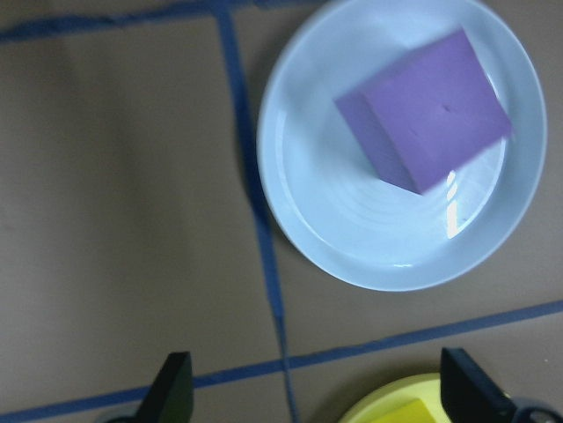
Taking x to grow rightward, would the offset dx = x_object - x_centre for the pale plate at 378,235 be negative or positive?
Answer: positive
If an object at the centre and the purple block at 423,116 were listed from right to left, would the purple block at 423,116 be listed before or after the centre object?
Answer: before
